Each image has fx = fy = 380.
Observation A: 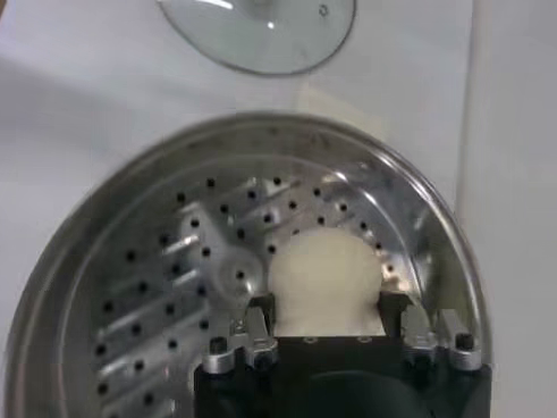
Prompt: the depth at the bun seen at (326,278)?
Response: 22.5 cm

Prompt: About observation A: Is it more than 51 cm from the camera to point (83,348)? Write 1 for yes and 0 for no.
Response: 0

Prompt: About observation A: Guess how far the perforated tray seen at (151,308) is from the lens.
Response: 27.3 cm

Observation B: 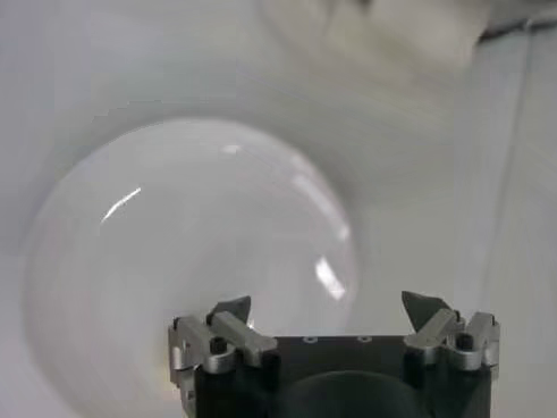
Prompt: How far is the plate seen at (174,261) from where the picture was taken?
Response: 37.9 cm

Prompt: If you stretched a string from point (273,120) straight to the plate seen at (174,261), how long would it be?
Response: 17.7 cm

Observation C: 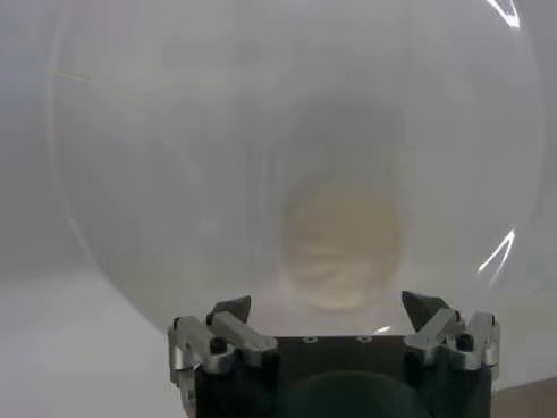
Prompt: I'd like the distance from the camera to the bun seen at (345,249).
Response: 25.7 cm

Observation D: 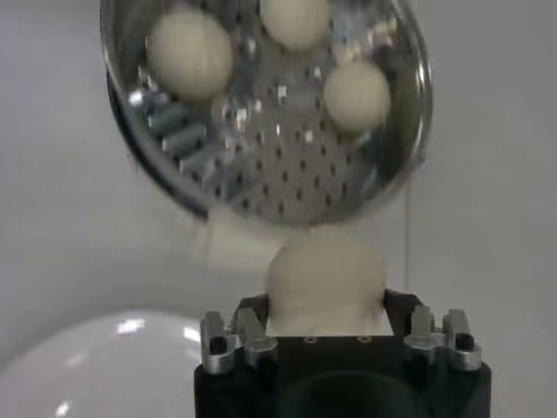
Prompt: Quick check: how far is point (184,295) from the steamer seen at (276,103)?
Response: 25.5 cm

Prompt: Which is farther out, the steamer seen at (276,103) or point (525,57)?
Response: Point (525,57)

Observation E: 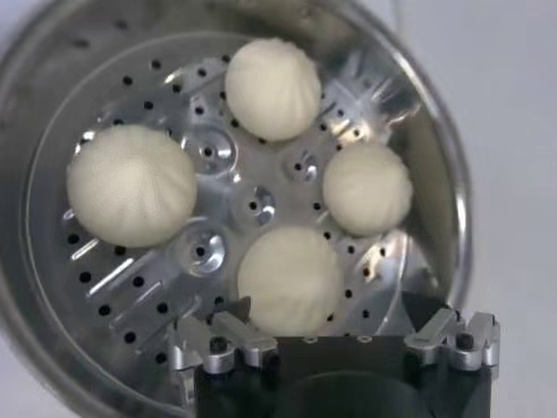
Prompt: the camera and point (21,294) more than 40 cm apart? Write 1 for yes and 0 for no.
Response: 0

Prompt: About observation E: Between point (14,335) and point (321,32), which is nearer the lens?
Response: Point (14,335)

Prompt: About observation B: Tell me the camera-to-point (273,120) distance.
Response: 40.4 cm

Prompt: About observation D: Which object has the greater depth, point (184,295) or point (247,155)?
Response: Point (184,295)

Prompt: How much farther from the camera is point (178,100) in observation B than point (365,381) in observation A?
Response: 24.7 cm

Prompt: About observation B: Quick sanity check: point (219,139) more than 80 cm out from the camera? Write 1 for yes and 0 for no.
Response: 0

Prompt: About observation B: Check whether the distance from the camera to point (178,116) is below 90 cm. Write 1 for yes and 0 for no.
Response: 1

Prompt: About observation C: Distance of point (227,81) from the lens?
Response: 23.6 cm

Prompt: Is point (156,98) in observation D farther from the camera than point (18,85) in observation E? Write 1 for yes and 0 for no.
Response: 1

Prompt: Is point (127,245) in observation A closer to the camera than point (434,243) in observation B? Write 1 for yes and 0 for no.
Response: 1

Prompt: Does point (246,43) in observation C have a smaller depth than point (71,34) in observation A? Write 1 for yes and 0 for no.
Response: 1

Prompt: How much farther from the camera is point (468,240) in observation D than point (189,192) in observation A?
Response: 28.3 cm

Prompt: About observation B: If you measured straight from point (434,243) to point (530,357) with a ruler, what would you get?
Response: 23.1 cm

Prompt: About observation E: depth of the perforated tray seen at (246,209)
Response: 28.5 cm

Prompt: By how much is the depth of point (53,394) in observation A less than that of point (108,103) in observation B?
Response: 12.9 cm

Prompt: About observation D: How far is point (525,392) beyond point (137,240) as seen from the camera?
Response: 8.0 cm

